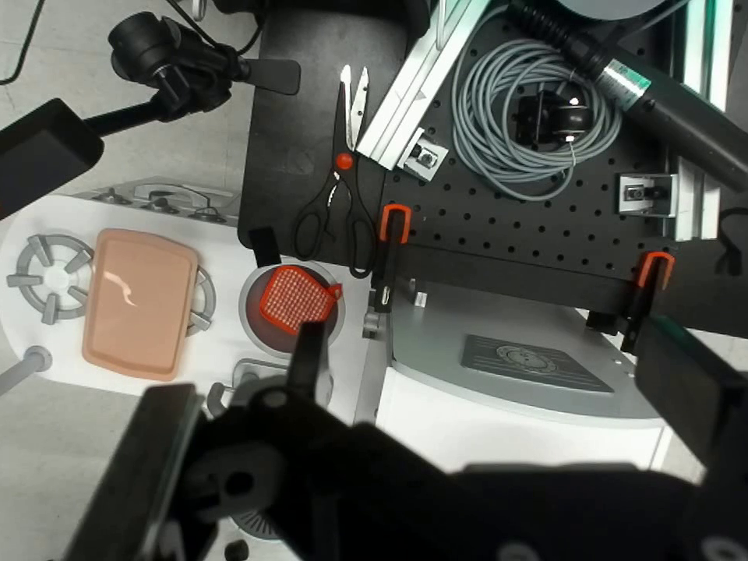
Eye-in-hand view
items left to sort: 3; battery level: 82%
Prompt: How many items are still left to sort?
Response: 3 items

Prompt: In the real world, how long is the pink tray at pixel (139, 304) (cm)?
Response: I'd say 22.8 centimeters.

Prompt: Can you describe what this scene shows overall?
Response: The camera looks down on a toy-like kitchen unit with white stove tops, a round basin holding a red object, and a pinkish tray over one burner. Beside it are black work surfaces with open scissors, metal rails, orange-tipped clamps and a coil of grey cable. Dark gripper parts fill the lower part of the view.

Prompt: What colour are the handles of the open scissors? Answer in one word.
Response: Black

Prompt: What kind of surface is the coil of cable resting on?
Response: A black board with holes

